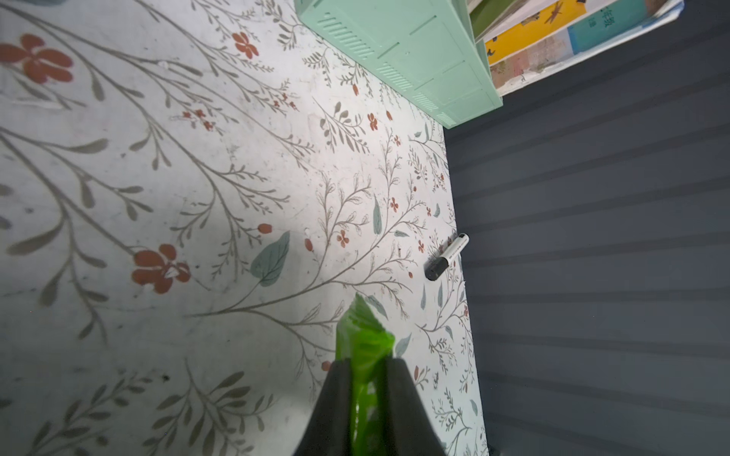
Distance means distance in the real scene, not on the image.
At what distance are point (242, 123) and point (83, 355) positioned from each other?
0.368ft

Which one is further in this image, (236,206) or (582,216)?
(582,216)

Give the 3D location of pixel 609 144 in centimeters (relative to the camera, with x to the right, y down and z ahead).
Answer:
(34.2, -10.9, 35.5)

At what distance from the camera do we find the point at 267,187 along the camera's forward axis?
0.480 ft

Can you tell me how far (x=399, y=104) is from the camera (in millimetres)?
307

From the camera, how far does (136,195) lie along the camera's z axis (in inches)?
3.92

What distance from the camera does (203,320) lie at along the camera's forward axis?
0.361ft

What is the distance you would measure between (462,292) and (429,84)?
0.868ft

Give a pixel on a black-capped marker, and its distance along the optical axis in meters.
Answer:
[446,257], 0.312 meters

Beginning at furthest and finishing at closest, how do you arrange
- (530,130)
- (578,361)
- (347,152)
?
(530,130)
(578,361)
(347,152)

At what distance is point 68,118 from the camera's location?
8.8 centimetres

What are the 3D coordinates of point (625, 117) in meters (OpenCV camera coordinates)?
(0.355, -0.140, 0.346)

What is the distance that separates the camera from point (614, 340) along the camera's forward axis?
0.332 m

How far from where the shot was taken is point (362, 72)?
25.0cm

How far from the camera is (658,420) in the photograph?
0.302m

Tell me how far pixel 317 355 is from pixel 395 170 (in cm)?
18.5

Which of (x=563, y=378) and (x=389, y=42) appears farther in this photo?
(x=563, y=378)

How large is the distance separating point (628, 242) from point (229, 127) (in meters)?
0.468
